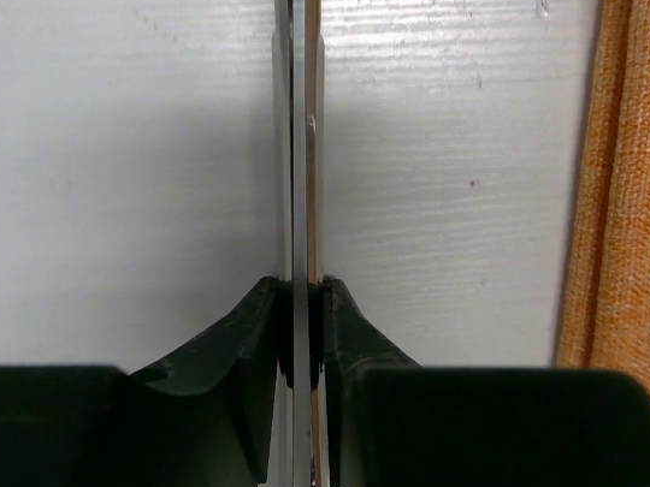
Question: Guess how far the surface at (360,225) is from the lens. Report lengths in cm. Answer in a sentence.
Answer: The surface at (360,225) has a depth from the camera of 14.6 cm.

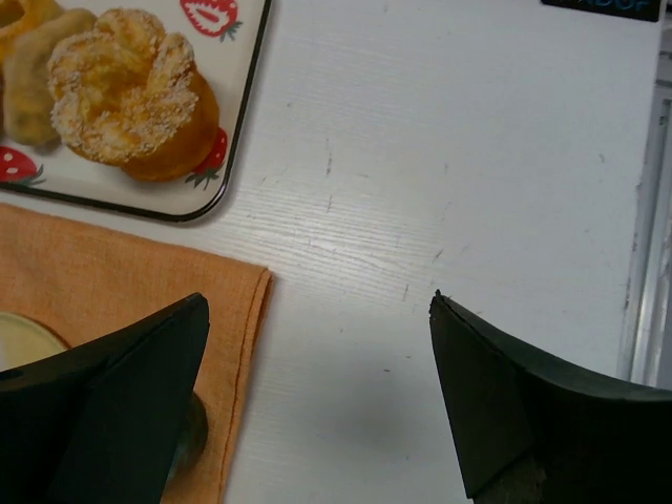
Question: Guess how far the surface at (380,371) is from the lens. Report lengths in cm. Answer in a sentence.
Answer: The surface at (380,371) has a depth from the camera of 35.1 cm.

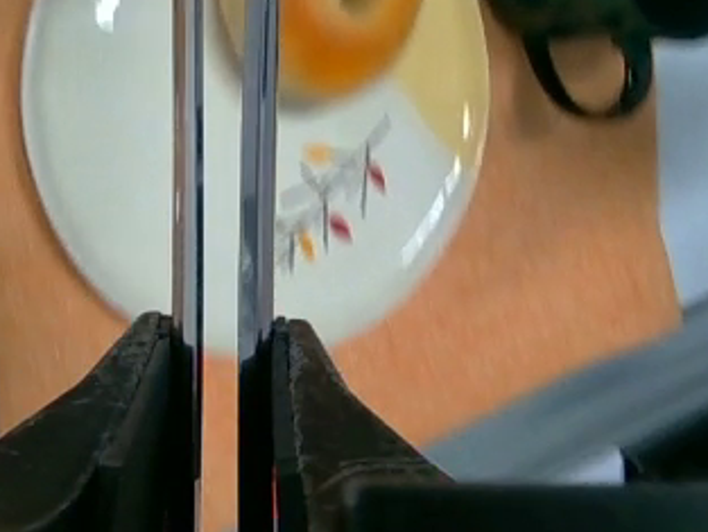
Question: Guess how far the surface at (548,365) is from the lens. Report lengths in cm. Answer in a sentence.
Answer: The surface at (548,365) has a depth from the camera of 46.4 cm.

